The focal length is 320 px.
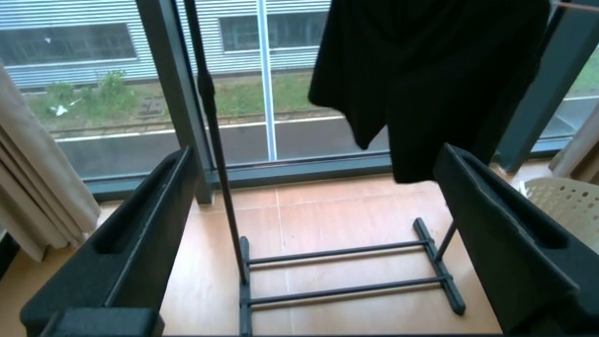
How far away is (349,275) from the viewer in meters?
1.254

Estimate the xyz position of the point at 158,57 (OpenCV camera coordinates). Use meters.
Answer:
(-0.450, -0.353, 1.021)

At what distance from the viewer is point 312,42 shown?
124.0 centimetres

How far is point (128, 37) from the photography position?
1098 millimetres

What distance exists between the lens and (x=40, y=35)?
1.058m

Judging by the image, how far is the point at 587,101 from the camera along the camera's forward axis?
1.587m

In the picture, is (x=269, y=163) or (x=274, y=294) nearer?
(x=274, y=294)

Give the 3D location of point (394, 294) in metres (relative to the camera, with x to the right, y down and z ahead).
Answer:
(0.352, 0.466, 1.203)

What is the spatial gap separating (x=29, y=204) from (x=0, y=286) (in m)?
0.408

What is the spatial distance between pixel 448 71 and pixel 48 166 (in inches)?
50.43

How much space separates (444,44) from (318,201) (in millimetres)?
1026

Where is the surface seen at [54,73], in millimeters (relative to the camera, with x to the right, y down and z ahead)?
(-882, -342, 1143)

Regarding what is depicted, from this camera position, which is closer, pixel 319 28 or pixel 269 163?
pixel 319 28

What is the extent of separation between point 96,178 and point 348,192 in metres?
1.177

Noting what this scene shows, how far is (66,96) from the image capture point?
120.3 centimetres

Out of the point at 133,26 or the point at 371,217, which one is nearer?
the point at 133,26

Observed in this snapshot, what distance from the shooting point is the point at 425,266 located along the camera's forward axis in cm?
128.7

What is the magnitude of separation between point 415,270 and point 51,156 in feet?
4.624

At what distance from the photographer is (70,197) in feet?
4.000

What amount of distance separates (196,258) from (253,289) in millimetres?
281

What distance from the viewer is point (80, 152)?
4.500ft
